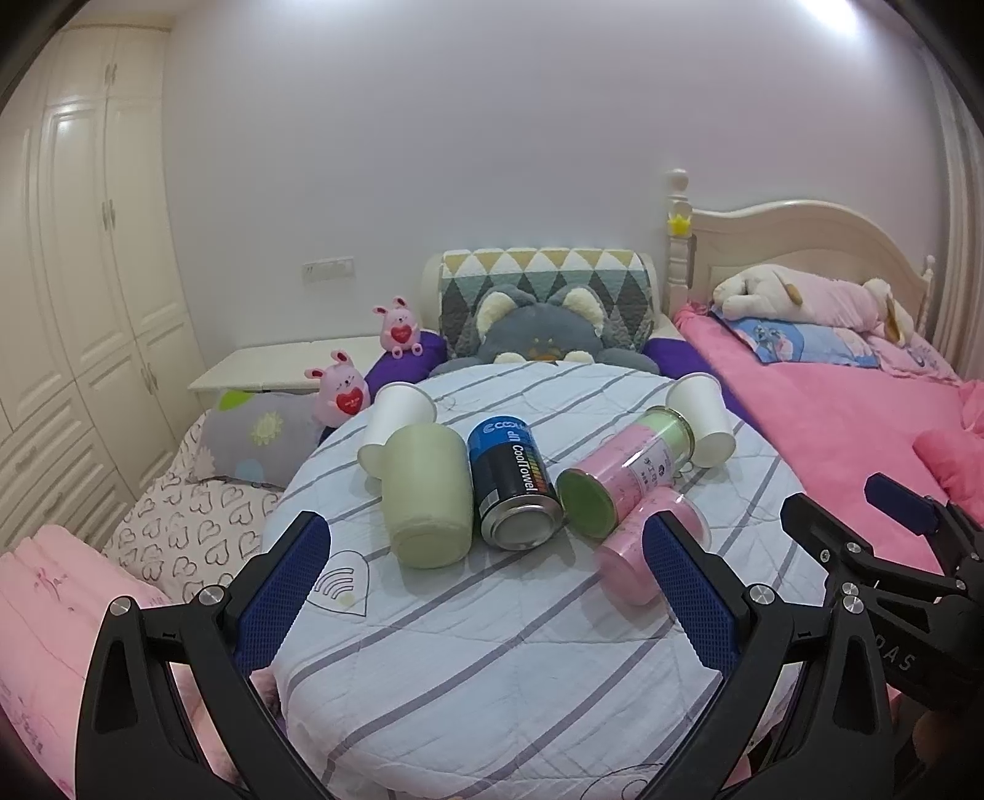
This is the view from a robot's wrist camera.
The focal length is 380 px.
Prompt: Which side of the white paper cup @ (695,398) is the midpoint between the gray plush toy and the white paper cup @ (695,398), right or left?
Response: left

Prompt: With zero at the image's left edge, would a horizontal ruler reading at the gray plush toy exceed one at the white paper cup @ (695,398)?
Response: no

Prompt: With a depth crop keeping only points farther than some threshold, which of the gray plush toy or the white paper cup @ (695,398) could be kept while the other is removed?
Response: the gray plush toy

Prompt: Assuming the pink cup @ (626,579) and the gray plush toy were identical in real size, which would cover more pixels, the pink cup @ (626,579) or the gray plush toy?
Response: the pink cup

